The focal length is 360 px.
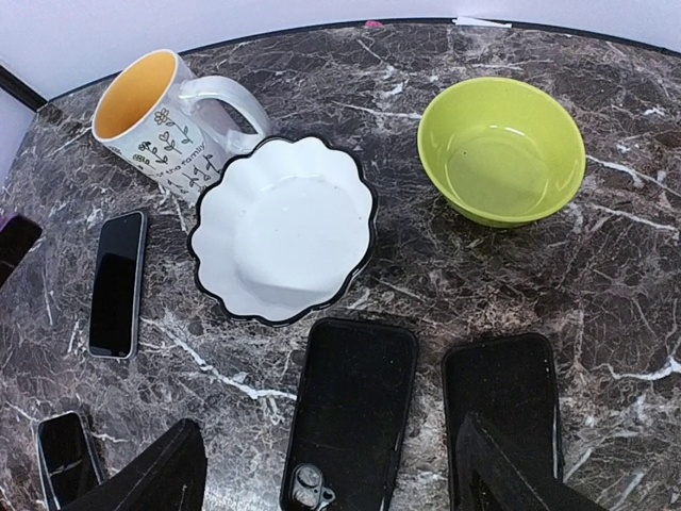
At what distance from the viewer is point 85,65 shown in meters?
0.482

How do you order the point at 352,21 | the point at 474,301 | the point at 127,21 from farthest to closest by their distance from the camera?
the point at 127,21, the point at 352,21, the point at 474,301

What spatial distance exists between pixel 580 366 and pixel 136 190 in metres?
0.439

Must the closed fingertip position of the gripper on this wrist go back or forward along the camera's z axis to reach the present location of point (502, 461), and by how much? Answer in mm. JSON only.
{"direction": "back", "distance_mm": 26}

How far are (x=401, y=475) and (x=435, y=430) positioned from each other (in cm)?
3.9

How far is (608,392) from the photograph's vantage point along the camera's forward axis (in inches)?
7.37

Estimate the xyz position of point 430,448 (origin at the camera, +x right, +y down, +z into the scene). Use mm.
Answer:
(66, 127, 213)

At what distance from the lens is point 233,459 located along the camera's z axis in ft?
0.805

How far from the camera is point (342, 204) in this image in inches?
10.53

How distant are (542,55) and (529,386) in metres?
0.296

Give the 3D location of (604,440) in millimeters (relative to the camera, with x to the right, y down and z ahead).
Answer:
(187, 125, 178)

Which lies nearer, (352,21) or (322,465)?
(322,465)

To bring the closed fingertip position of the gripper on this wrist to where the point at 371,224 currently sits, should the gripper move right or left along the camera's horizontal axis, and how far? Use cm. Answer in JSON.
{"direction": "right", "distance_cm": 2.5}

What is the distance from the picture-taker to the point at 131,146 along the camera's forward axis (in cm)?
22.3

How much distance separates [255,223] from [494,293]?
0.187 meters

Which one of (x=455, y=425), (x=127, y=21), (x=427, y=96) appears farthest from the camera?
(x=127, y=21)

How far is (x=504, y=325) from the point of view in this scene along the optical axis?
22.3 centimetres

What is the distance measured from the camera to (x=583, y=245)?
221 mm

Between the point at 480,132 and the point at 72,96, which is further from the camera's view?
the point at 72,96

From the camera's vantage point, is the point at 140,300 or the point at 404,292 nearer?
the point at 404,292

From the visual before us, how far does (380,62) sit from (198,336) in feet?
0.990

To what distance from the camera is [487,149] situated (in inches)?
9.83

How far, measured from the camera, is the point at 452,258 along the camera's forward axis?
0.247m

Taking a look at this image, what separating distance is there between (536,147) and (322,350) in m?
0.216

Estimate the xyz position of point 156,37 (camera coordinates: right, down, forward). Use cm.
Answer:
(-25.3, -31.8, 42.4)

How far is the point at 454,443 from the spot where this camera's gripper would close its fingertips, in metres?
0.154

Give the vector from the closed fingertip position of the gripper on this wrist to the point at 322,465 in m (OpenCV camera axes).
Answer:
(-0.006, 0.092, 0.131)
